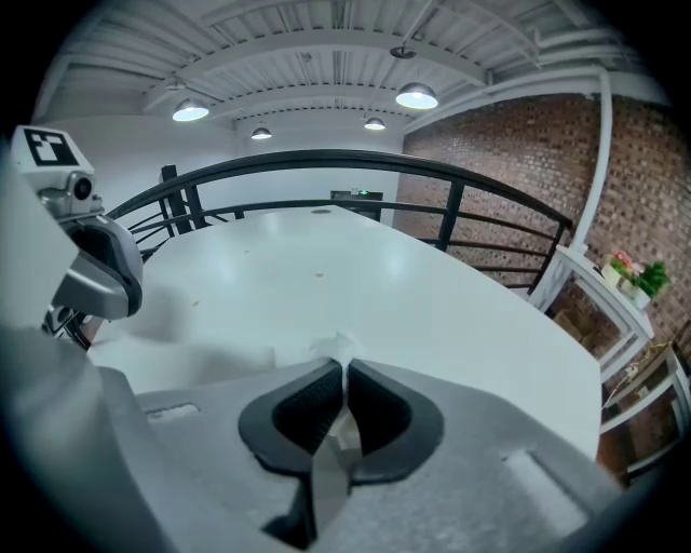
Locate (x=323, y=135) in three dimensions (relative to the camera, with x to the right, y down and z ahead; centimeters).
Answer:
(-72.5, -433.4, 398.2)

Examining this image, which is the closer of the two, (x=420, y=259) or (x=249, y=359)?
(x=249, y=359)

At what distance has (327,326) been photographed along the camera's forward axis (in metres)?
0.141

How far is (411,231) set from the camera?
14.829ft

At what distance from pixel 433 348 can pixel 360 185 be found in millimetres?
5812

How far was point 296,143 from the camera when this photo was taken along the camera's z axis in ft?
13.221

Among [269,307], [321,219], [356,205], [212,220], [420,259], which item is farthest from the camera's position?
[212,220]

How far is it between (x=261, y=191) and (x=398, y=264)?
19.702 feet

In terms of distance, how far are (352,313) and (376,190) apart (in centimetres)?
592.3

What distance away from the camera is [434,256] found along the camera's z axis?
269mm

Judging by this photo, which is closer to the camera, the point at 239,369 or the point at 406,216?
the point at 239,369

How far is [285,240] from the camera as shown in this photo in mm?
307

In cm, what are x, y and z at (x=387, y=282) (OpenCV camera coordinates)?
(4.9, 0.4, 19.9)

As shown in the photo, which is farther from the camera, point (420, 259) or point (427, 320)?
point (420, 259)

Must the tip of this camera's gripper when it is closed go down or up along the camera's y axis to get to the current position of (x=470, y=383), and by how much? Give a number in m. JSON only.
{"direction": "down", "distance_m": 0.027}

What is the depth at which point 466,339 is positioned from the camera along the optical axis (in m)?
0.128

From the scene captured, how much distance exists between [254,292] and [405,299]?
17.2cm

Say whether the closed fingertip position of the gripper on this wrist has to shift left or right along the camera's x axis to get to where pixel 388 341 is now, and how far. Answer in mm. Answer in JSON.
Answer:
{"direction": "right", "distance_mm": 41}

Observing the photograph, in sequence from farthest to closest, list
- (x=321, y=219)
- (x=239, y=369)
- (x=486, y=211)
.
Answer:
(x=486, y=211), (x=321, y=219), (x=239, y=369)

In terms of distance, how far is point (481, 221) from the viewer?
2.075 metres

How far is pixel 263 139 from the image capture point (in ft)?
12.543

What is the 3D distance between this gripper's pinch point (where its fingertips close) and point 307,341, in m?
0.033

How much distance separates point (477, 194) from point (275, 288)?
10.433ft

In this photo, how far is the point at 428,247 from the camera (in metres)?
0.300

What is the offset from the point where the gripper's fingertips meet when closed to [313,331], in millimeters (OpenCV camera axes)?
(-22, -8, 30)

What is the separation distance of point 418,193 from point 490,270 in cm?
379.7

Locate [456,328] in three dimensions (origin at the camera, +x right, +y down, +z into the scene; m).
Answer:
(0.106, 0.049, 0.139)
